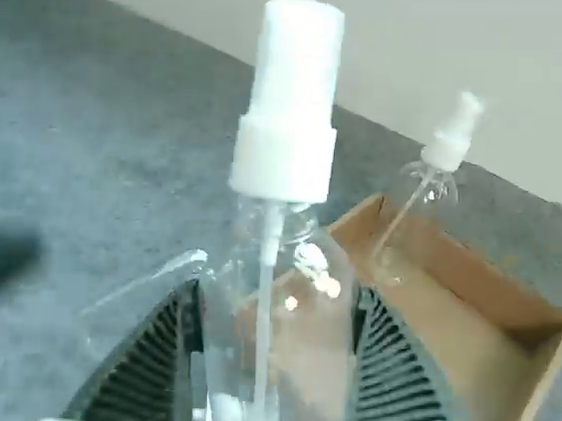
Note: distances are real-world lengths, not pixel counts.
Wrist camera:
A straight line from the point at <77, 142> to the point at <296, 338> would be 34.7 centimeters long.
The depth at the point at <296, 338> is 11.3 centimeters.
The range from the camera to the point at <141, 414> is 8.0 centimeters.
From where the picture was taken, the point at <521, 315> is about 29.0 centimeters away.
